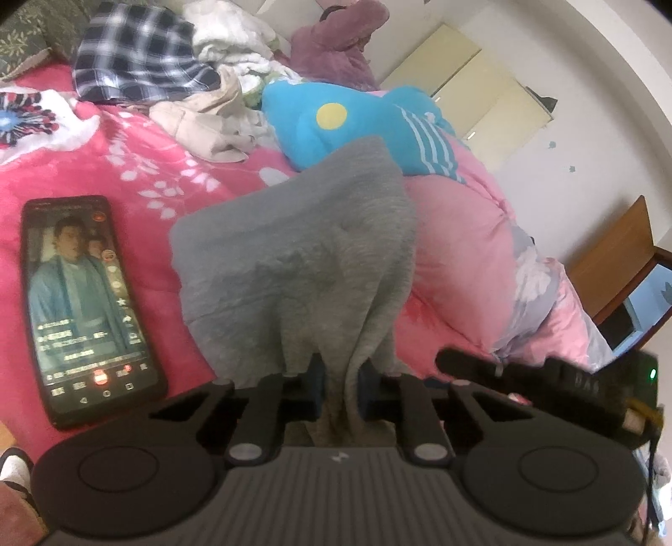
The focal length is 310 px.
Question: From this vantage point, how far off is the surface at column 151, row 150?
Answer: 285 millimetres

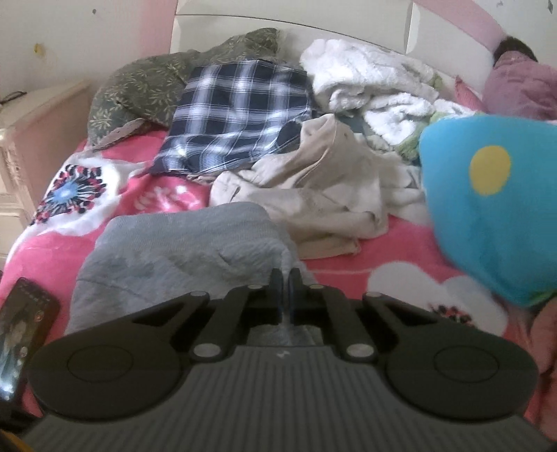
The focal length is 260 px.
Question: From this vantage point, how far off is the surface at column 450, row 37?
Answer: 563 millimetres

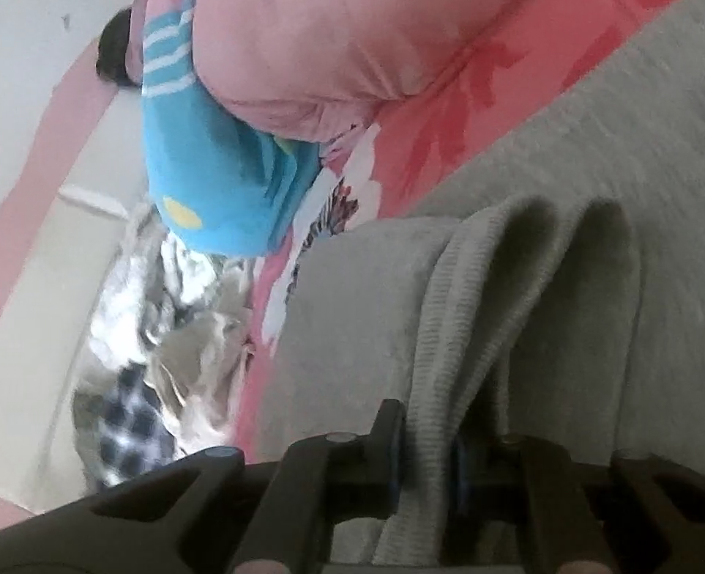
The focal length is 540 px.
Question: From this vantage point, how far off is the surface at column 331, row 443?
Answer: 97 millimetres

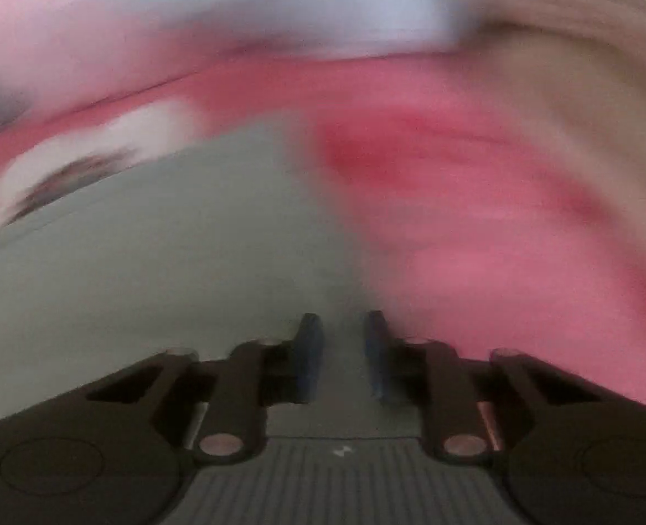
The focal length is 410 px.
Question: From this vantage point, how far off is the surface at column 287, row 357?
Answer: 96 millimetres

